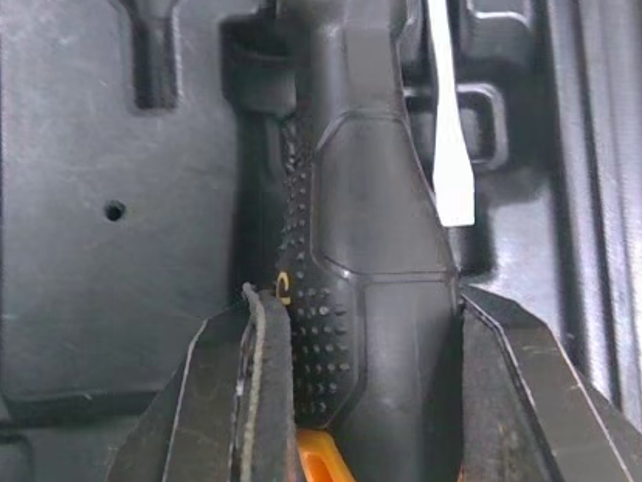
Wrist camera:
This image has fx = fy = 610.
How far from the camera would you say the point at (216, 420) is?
approximately 6.1 cm

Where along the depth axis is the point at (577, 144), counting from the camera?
approximately 10.6 cm

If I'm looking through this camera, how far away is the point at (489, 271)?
approximately 10.8 cm

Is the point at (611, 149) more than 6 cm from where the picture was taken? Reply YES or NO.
YES

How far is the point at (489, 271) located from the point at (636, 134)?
approximately 3.5 cm

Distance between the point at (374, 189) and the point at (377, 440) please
approximately 3.2 cm

